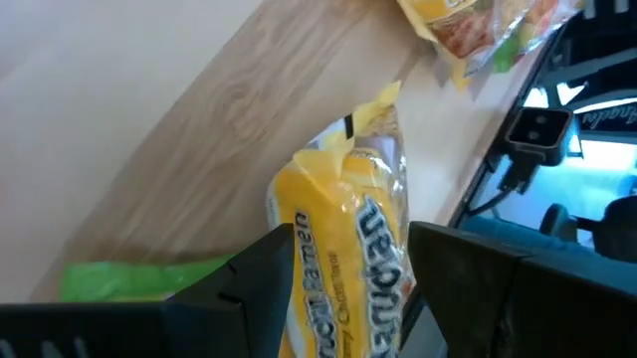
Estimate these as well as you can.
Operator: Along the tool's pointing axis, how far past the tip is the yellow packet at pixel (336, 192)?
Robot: roughly 1.4cm
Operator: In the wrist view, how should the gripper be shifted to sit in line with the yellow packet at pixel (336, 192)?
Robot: left 0.5cm, up 1.1cm
